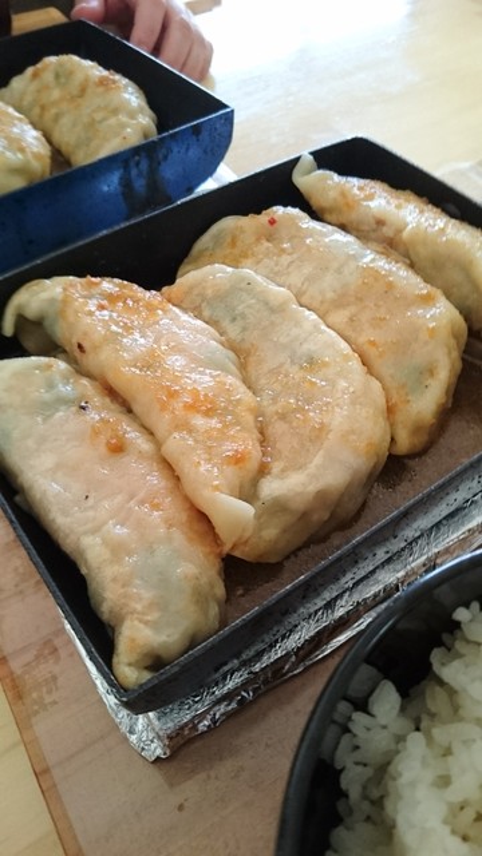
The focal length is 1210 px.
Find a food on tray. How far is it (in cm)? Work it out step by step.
Location: (295, 407)
Endpoints: (247, 270), (338, 524)
Span in pixels = √((338 − 247)² + (524 − 270)²) = 270 px
True span ≈ 9.0 cm
Distance from the camera = focal length × true span / span in pixels = 1210 × 9.0 / 270 = 40.3 cm
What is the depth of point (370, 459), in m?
0.398
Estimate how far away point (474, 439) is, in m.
0.441
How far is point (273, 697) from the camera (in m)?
0.396
